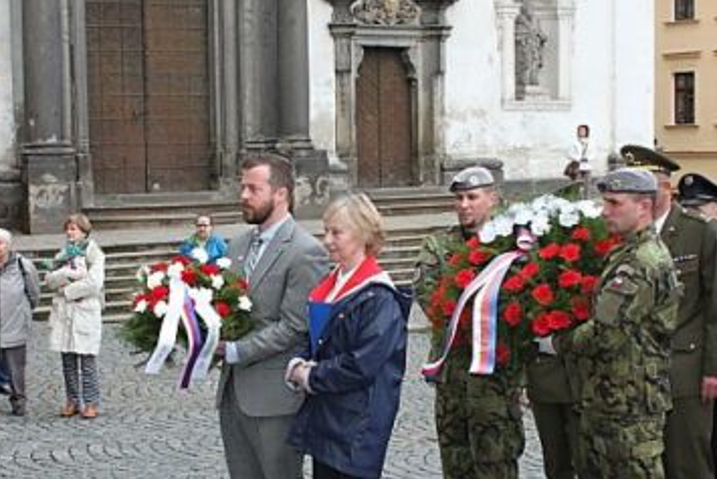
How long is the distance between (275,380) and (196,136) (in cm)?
2066

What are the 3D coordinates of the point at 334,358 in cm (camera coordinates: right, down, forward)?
(-10, 48, 673)

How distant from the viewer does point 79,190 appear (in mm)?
25096

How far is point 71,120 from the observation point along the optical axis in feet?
83.1

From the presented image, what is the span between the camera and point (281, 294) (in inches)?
278

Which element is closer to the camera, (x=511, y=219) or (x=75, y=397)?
(x=511, y=219)

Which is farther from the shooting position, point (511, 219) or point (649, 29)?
point (649, 29)

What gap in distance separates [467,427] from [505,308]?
2.26ft

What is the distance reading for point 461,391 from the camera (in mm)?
7623

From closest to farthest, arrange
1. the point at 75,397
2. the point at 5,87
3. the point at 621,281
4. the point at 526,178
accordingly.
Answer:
the point at 621,281 → the point at 75,397 → the point at 5,87 → the point at 526,178

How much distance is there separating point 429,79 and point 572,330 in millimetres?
22376

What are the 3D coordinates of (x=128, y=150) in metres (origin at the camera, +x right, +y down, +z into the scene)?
(-3.65, -1.41, 26.80)

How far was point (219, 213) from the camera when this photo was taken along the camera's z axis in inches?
1043

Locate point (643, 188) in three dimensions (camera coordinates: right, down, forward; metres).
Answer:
(1.17, -0.21, 6.97)

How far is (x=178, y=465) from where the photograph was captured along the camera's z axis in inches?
428

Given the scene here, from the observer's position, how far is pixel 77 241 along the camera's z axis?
13.5 meters

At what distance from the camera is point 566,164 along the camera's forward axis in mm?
31089

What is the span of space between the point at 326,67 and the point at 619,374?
70.2ft

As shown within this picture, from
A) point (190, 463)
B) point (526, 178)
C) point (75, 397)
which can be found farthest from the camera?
point (526, 178)

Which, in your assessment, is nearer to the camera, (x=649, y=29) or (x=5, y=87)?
(x=5, y=87)

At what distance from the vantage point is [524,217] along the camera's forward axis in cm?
735

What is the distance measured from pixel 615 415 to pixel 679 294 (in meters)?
0.58

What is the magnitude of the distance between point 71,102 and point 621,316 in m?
19.3
